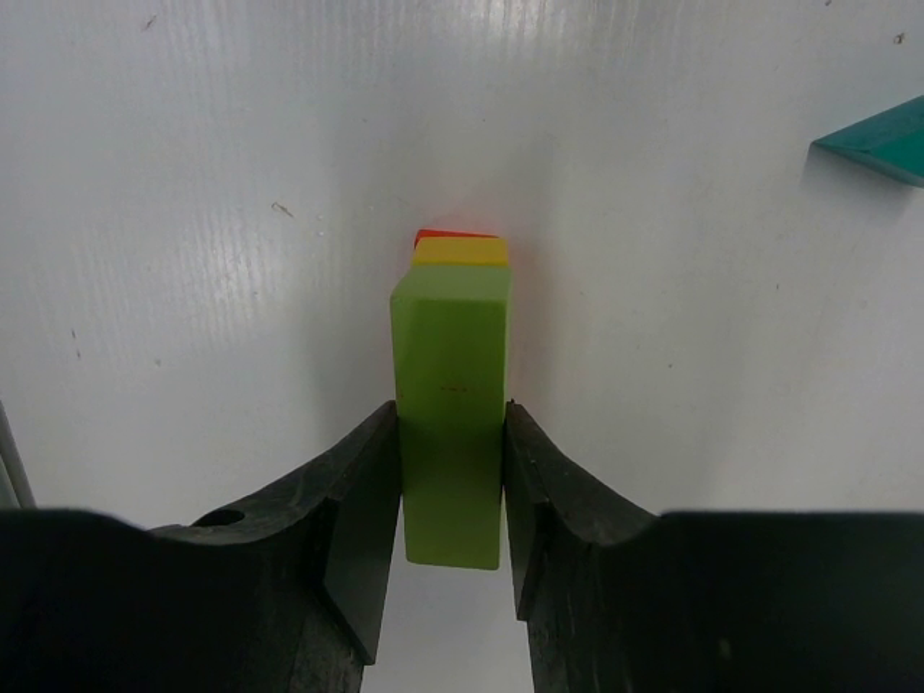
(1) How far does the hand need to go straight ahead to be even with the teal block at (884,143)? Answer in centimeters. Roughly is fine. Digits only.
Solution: 5
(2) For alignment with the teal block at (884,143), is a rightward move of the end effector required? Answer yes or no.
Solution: yes
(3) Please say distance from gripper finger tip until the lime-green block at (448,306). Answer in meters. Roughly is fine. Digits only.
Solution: 0.04
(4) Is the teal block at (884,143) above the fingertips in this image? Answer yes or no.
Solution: yes
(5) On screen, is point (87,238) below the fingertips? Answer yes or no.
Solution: no
